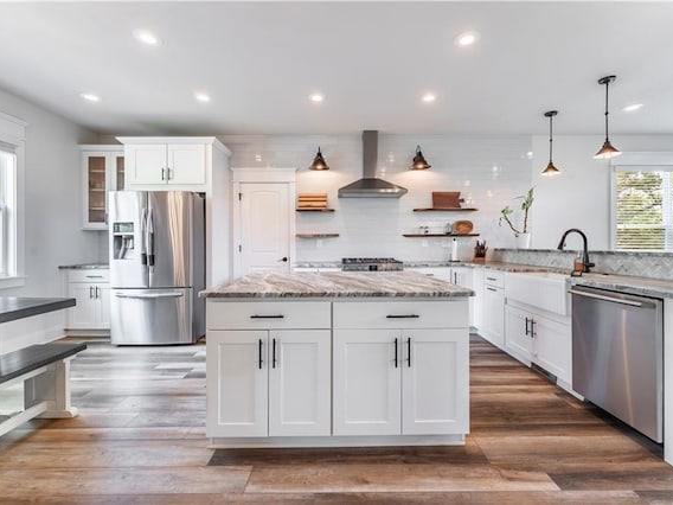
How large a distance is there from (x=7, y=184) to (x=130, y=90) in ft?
5.43

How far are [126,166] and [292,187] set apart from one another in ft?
6.72

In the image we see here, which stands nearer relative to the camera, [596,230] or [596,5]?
[596,5]

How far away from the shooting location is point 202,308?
4.31 m

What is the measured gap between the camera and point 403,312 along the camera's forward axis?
193 cm

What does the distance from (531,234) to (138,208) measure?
5.14 meters

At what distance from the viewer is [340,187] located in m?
5.08

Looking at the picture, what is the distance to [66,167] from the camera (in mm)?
4477

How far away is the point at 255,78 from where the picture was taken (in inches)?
128

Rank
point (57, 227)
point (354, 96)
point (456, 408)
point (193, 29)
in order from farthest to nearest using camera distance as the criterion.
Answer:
point (57, 227) > point (354, 96) > point (193, 29) > point (456, 408)

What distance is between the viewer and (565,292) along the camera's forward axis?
2.60m

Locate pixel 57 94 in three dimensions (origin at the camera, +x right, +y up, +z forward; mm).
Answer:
(-2849, 1617, 3682)

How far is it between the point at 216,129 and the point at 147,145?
0.87 m

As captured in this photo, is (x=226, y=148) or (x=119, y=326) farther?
(x=226, y=148)

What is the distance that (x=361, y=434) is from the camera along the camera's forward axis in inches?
76.1

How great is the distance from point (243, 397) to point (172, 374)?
159cm

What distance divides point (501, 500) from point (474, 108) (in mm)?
3730

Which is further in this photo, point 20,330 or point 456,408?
point 20,330

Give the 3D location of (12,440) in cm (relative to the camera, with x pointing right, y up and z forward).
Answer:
(-188, -109, 210)

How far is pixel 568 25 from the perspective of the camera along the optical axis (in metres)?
2.43

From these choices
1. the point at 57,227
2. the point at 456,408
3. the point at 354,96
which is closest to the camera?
the point at 456,408

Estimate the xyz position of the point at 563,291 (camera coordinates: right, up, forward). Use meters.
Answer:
(1.66, -0.28, 2.62)

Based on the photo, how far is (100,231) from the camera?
499 centimetres
